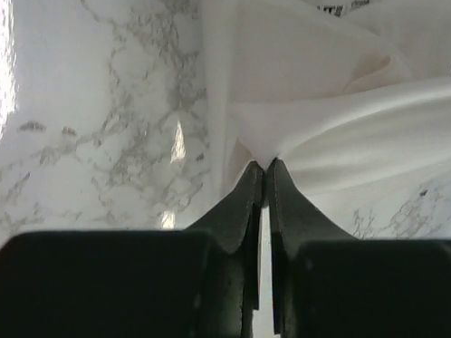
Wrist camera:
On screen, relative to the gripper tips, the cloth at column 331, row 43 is higher.
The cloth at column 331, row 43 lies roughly 15.2 cm from the fingertips.
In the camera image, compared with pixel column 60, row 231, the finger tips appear higher.
